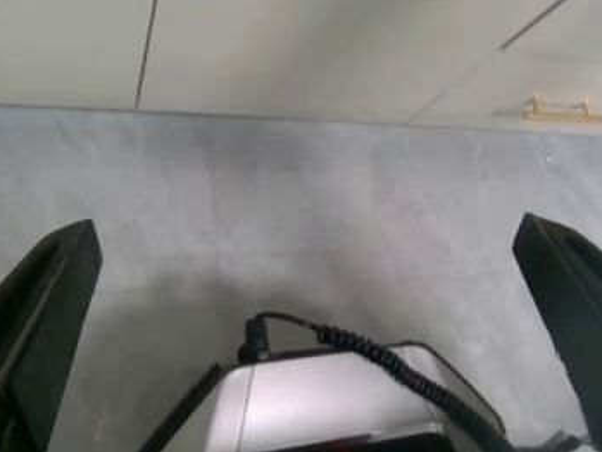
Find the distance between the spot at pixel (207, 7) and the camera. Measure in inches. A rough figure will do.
~21 in
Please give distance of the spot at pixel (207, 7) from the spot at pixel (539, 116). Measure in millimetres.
~523 mm
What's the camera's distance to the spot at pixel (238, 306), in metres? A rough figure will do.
~0.81 m
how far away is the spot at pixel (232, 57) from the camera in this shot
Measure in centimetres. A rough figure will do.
~63 cm
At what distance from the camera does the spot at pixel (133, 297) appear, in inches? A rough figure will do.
~30 in
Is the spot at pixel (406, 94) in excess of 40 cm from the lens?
Yes
